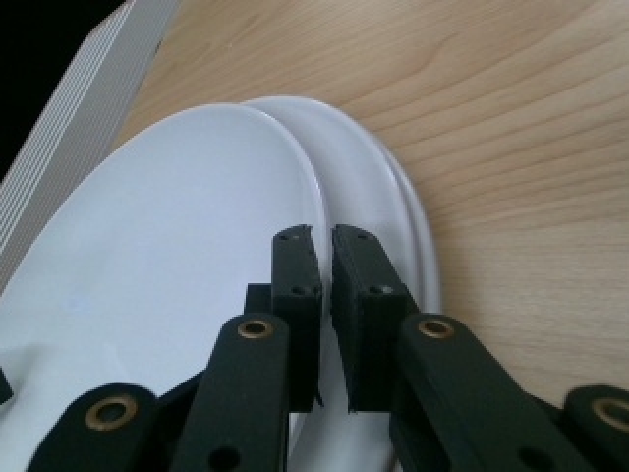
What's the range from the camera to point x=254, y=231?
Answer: 16.2 centimeters, roughly.
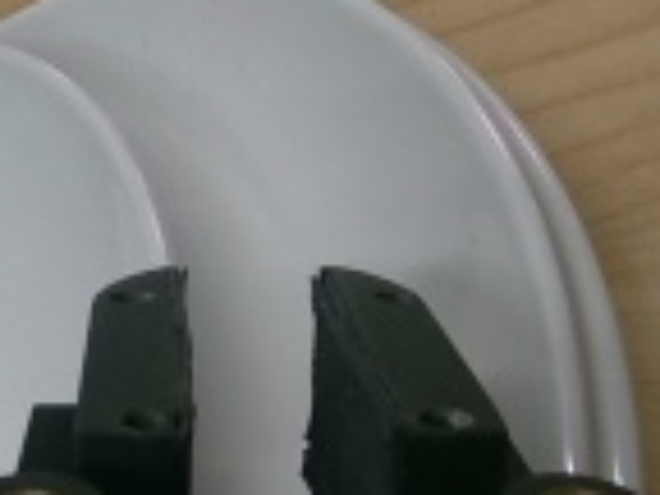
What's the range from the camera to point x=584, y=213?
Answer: 13.8 centimeters, roughly.
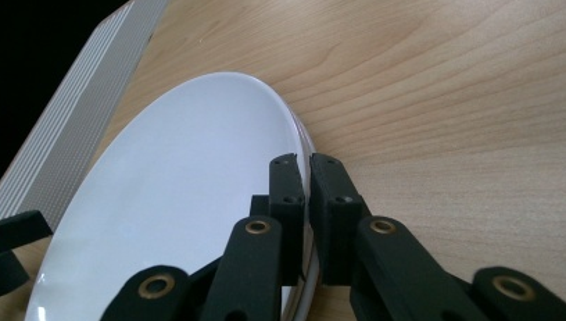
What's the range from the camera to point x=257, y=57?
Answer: 22.8 centimeters, roughly.
